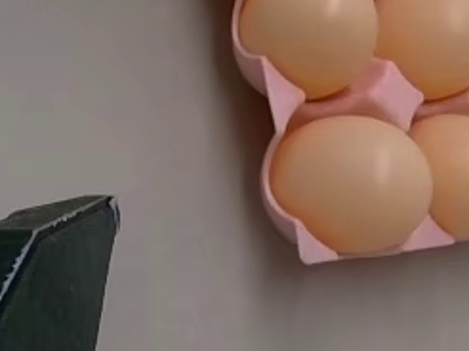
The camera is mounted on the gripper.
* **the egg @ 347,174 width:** 4.3 centimetres
